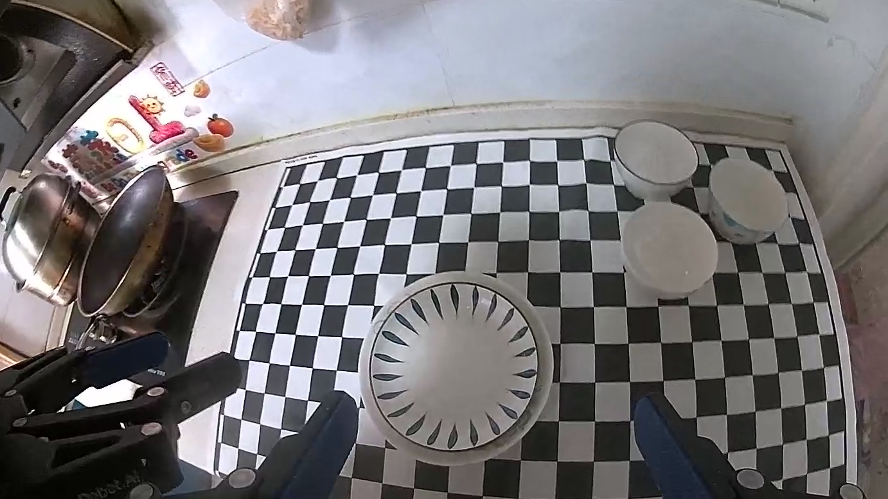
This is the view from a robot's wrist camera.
<question>Can I get the width of the larger white plate at (541, 367), in metres? No need to be exact.</question>
<answer>I'd estimate 0.18 metres.</answer>
